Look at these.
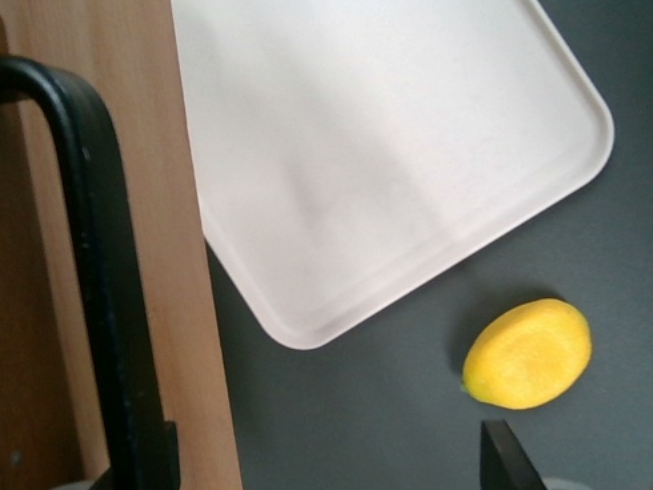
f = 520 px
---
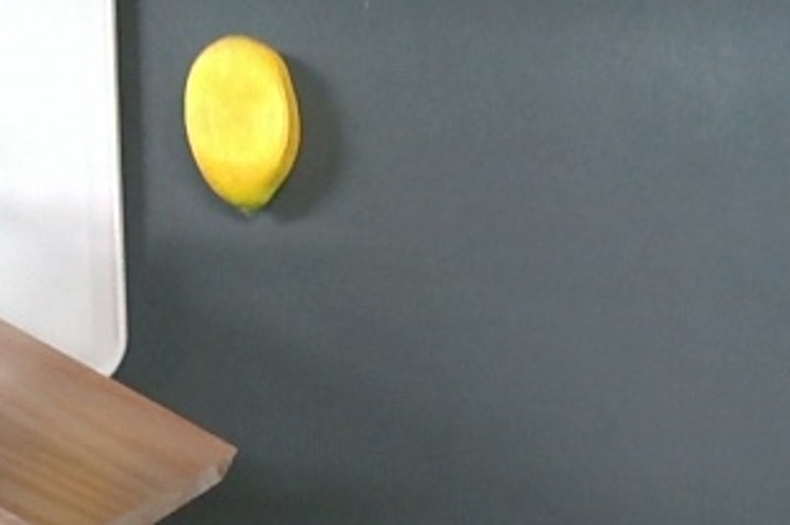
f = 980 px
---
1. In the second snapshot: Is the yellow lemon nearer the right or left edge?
Left.
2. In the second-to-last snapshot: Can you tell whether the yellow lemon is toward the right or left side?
Right.
